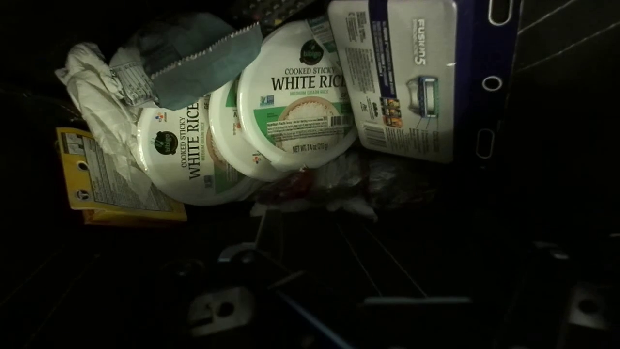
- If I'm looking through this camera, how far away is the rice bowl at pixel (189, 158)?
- From the viewpoint of this photo, the rice bowl at pixel (189, 158) is 14.3 in away.
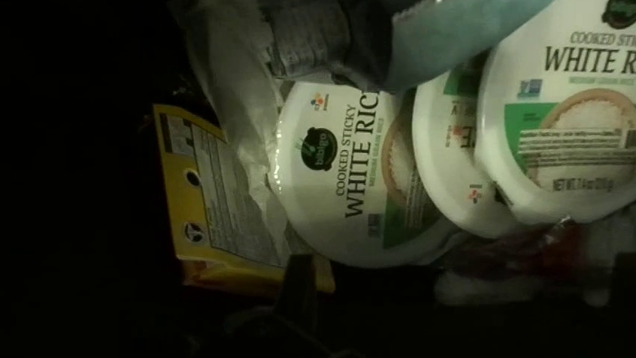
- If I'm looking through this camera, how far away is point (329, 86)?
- From the viewpoint of this photo, point (329, 86) is 11.4 in away.
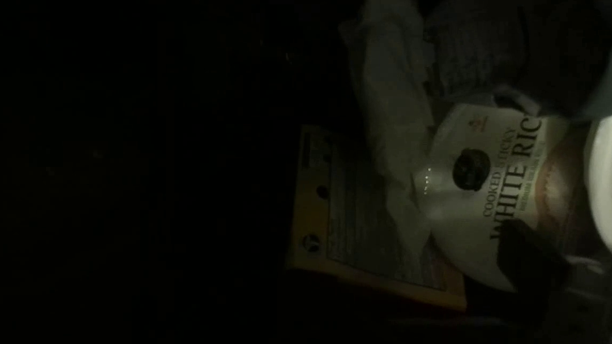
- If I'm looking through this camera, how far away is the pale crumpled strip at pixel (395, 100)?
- From the viewpoint of this photo, the pale crumpled strip at pixel (395, 100) is 7.2 in away.
